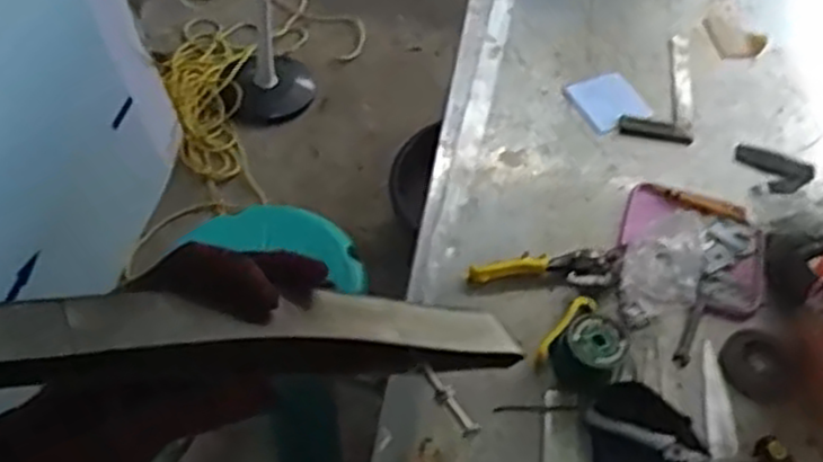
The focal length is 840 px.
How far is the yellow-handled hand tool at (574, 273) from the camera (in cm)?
107.3
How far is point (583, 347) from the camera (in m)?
0.958
